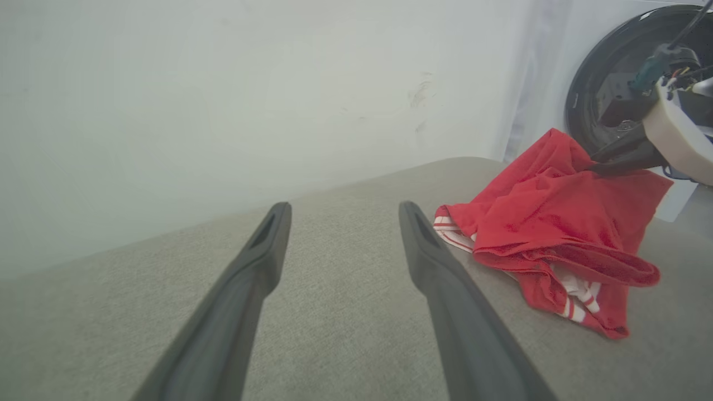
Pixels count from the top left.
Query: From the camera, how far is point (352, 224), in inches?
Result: Roughly 14.4 inches.
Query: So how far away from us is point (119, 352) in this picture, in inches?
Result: Somewhere near 7.9 inches.
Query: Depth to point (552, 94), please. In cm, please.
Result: Estimated at 89.4 centimeters.
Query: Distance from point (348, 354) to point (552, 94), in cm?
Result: About 106.6 centimeters.
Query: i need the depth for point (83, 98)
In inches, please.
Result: About 15.1 inches from the camera.
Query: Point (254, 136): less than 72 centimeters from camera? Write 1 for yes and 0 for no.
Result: 1
